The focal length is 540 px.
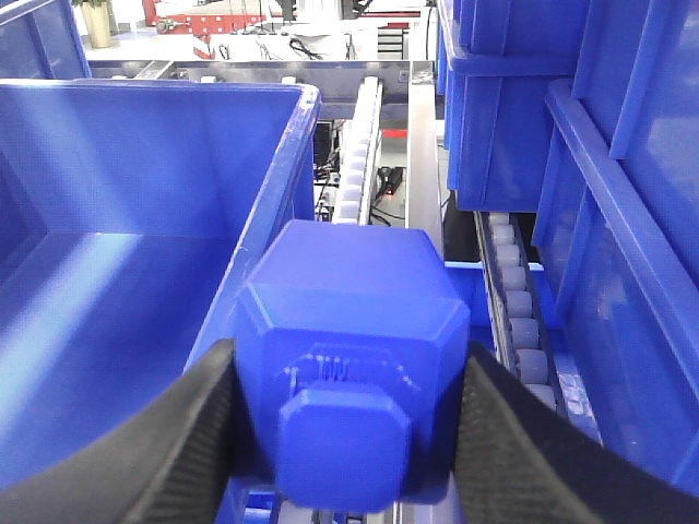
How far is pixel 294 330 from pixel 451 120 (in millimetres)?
534

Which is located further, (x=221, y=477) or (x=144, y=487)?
(x=221, y=477)

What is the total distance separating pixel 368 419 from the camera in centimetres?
8.9

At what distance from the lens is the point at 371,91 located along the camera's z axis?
91.5cm

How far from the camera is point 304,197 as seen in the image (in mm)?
481

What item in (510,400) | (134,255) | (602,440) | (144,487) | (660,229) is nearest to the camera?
(144,487)

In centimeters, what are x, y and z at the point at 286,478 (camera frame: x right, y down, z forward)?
(-1.1, 4.1, 9.5)

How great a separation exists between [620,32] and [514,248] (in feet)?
0.810

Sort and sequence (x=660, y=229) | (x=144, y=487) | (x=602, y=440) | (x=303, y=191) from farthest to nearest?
1. (x=303, y=191)
2. (x=602, y=440)
3. (x=660, y=229)
4. (x=144, y=487)

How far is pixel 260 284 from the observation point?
0.104 m

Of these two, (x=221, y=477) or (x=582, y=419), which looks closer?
(x=221, y=477)

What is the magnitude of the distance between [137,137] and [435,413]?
49.4cm

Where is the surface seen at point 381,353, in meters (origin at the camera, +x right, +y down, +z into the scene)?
(0.005, 0.018, 0.091)

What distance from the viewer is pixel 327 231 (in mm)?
151

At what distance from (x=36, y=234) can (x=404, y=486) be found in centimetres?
60.7

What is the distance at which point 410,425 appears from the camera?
94mm

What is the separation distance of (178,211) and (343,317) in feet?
1.669

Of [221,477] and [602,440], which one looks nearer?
[221,477]

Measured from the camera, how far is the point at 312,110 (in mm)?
447

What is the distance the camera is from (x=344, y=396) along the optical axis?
0.090 metres

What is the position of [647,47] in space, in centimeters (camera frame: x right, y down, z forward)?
(17.0, -11.3, 31.1)

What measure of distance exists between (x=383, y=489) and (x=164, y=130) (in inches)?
18.86

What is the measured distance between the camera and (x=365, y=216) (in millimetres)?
638
